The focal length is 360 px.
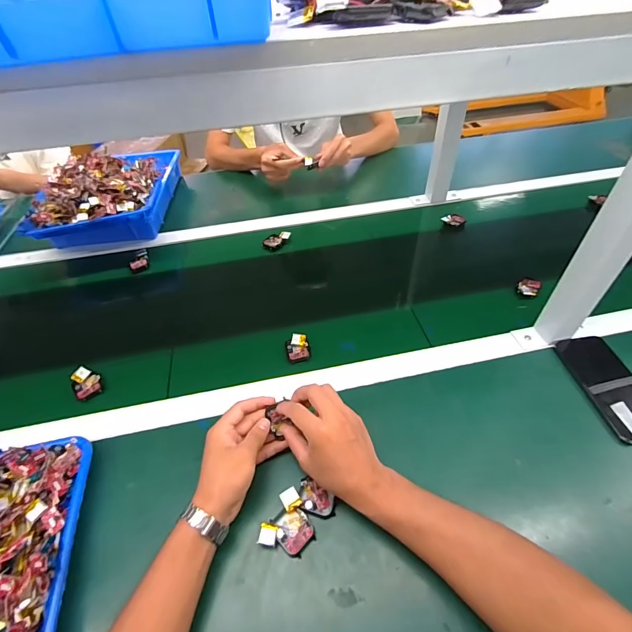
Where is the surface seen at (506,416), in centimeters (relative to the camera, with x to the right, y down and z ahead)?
(25.3, 13.1, 48.2)

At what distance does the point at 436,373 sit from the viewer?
0.536m

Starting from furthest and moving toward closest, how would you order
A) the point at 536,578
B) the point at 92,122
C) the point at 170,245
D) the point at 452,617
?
the point at 170,245, the point at 452,617, the point at 536,578, the point at 92,122

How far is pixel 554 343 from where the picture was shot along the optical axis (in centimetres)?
54.6

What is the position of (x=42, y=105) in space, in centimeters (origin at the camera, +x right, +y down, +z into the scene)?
(-20.4, -15.7, 26.4)

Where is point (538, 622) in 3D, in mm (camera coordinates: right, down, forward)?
(182, 250, 307)

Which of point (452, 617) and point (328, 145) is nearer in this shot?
point (452, 617)

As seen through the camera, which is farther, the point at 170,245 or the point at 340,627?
the point at 170,245

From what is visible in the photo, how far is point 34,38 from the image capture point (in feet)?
0.690

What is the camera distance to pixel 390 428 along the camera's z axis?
49.1 cm

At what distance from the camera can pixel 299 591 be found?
379 millimetres

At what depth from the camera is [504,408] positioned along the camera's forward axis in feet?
1.601

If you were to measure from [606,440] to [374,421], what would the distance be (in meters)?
0.290

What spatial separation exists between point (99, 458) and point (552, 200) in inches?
35.54

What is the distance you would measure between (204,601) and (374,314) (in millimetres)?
439

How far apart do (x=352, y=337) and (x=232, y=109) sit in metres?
0.387

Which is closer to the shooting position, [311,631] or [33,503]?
[311,631]

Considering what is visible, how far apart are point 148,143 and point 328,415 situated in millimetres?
2437

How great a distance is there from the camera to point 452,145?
2.395 feet

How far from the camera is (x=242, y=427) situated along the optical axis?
44.6cm

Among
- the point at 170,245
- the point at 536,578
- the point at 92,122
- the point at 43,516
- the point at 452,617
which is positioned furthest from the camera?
the point at 170,245

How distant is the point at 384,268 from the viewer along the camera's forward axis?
3.647 feet

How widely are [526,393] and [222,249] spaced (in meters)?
0.606
